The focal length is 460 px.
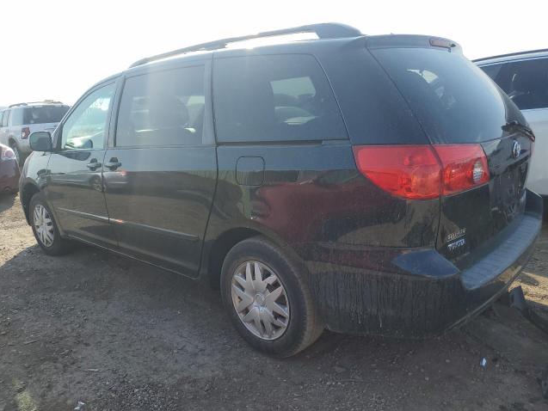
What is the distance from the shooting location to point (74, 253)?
4939mm

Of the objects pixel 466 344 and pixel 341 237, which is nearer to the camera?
pixel 341 237

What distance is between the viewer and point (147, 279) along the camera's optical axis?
409 centimetres

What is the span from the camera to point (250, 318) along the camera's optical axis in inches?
109

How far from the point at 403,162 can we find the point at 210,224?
1.27 m

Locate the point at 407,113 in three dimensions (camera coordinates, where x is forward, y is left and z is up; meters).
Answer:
(2.12, -0.61, 0.42)

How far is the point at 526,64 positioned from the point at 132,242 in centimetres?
444

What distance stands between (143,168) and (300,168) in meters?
1.38

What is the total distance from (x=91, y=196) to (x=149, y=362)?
1.66 meters

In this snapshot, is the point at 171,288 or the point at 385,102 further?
the point at 171,288

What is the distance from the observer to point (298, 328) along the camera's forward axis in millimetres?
2502

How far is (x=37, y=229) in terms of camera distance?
16.3 ft

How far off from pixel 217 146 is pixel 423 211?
4.26 feet

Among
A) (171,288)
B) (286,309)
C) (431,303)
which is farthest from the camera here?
(171,288)

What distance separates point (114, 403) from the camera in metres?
2.42

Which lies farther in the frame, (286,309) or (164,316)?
(164,316)

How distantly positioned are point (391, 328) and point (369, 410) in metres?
0.44

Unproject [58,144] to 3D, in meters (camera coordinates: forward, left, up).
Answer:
(4.37, 2.04, 0.58)

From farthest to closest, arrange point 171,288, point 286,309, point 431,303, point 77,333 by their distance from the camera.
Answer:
point 171,288 → point 77,333 → point 286,309 → point 431,303

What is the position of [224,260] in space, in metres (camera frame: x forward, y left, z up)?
(2.83, 0.30, -0.34)

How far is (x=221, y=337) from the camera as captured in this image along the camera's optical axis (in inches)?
120

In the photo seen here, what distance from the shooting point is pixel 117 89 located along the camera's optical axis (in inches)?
144

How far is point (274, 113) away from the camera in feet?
8.48
